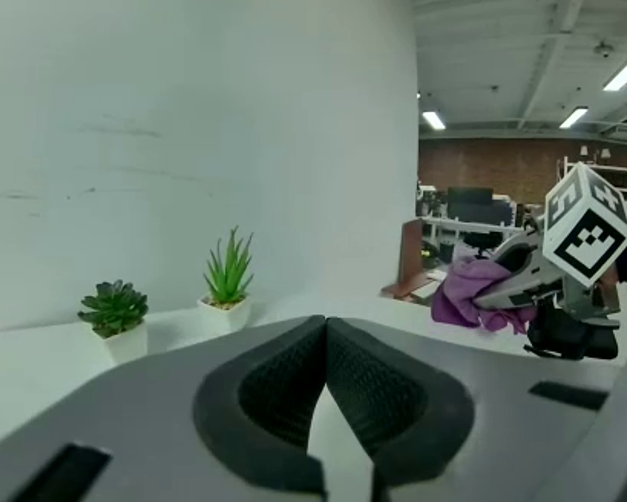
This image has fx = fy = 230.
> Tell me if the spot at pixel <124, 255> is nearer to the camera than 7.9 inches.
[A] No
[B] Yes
[A] No
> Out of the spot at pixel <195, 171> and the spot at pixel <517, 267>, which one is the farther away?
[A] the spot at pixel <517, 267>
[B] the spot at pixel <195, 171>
[B] the spot at pixel <195, 171>
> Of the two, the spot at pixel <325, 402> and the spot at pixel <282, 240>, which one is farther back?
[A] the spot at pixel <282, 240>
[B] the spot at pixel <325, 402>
[A] the spot at pixel <282, 240>
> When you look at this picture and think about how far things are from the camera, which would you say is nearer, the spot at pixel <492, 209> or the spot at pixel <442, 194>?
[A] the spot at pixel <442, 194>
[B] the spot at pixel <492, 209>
[B] the spot at pixel <492, 209>
